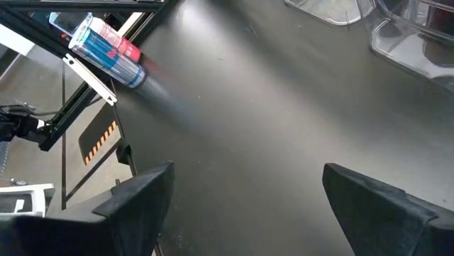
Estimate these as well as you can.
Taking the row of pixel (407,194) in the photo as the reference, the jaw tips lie above it.
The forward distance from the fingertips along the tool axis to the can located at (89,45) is 13.4 inches.
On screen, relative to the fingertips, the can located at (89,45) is higher.
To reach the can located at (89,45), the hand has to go left.
